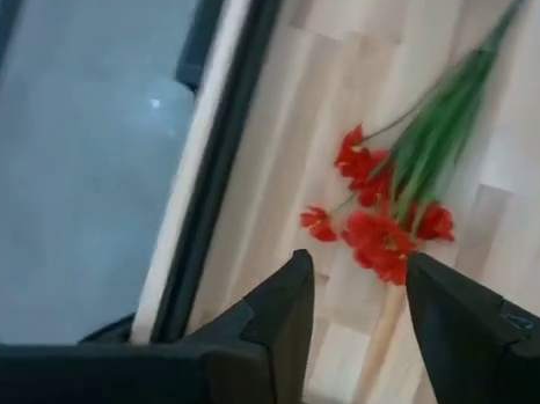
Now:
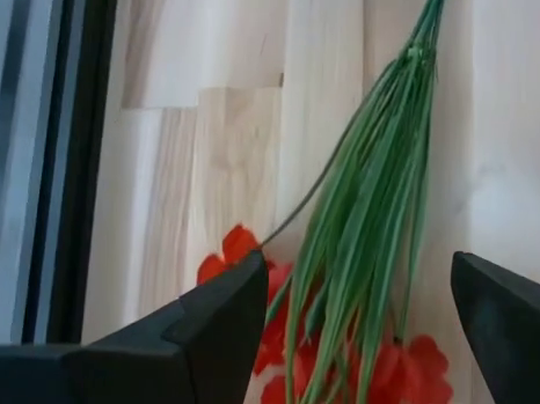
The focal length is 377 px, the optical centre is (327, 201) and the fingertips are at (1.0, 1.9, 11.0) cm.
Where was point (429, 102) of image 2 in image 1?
[486, 81]
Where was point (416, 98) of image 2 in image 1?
[481, 77]
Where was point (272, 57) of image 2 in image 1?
[396, 23]
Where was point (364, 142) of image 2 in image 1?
[446, 94]
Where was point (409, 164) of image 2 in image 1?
[466, 113]
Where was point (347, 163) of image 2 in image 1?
[433, 105]
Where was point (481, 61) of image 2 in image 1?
[521, 65]
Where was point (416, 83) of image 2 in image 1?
[483, 68]
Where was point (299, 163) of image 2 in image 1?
[398, 97]
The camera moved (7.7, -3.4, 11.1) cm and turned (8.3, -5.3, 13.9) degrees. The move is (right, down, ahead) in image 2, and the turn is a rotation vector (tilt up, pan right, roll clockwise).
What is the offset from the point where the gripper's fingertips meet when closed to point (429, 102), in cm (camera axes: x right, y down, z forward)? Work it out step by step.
Same point in image 1: (486, 81)
Lens distortion: small
With the camera's turn undone = (486, 81) rotated by (-8.3, 5.3, -13.9) degrees = (493, 97)
Shift in x = 493 - 429 = 64 px
Pixels from centre = 493 - 327 = 166 px
Depth = (focal length * move right - pixels from centre * move ahead) / shift = (377 * 7.7 - 166 * 11.1) / 64 = (2902.9 - 1842.6) / 64 = 1060.3 / 64 = 16.6 cm
Right of the camera = (x - centre x) * depth / focal length = (429 - 327) * 16.6 / 377 = 4.5 cm
Down from the camera = (y - centre y) * depth / focal length = (102 - 201) * 16.6 / 377 = -4.4 cm
Offset = (right, down, depth) - fingertips = (4.5, -4.4, 16.6) - (1.0, 1.9, 11.0) = (3.5, -6.3, 5.6) cm
Between the fingers? no
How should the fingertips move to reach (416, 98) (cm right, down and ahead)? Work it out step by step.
Same point in image 1: (481, 77)
Lens distortion: small
With the camera's turn undone = (481, 77) rotated by (-8.3, 5.3, -13.9) degrees = (487, 94)
Shift in x = 487 - 416 = 71 px
Pixels from centre = 487 - 327 = 160 px
Depth = (focal length * move right - pixels from centre * move ahead) / shift = (377 * 7.7 - 160 * 11.1) / 71 = (2902.9 - 1776) / 71 = 1126.9 / 71 = 15.9 cm
Right of the camera = (x - centre x) * depth / focal length = (416 - 327) * 15.9 / 377 = 3.8 cm
Down from the camera = (y - centre y) * depth / focal length = (98 - 201) * 15.9 / 377 = -4.3 cm
Offset = (right, down, depth) - fingertips = (3.8, -4.3, 15.9) - (1.0, 1.9, 11.0) = (2.8, -6.2, 4.9) cm
Between the fingers? no
